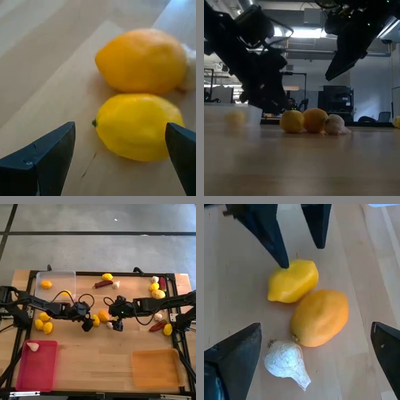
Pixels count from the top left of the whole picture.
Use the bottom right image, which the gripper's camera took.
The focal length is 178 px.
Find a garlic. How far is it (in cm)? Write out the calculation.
Pixel: (285, 362)
Edges: (282, 377), (298, 345)
Apparent size = √((298 − 282)² + (377 − 345)²) = 36 px
Actual size ≈ 3.7 cm
Depth = focal length × actual size / apparent size = 178 × 3.7 / 36 = 18.3 cm
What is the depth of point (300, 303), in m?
0.197
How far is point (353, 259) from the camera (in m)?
0.267
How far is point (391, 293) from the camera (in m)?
0.255
